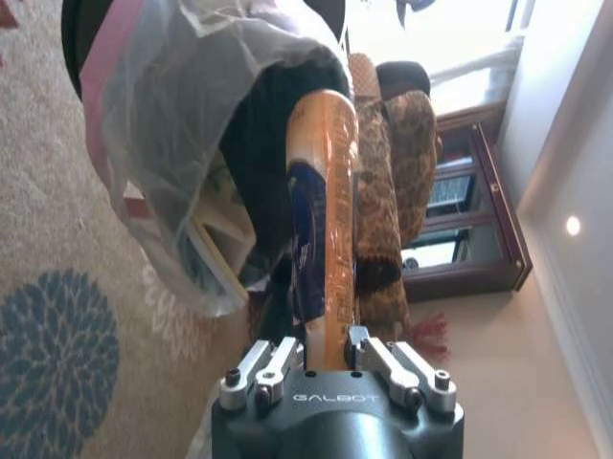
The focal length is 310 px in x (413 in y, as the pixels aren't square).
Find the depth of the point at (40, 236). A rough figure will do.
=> It's 0.52 m away.
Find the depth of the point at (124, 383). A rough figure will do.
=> It's 0.66 m away.
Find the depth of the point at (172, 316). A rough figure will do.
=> It's 0.84 m away.
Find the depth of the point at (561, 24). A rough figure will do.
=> It's 2.62 m away.
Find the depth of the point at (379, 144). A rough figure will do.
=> It's 1.32 m away.
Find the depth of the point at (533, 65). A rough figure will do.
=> It's 3.08 m away.
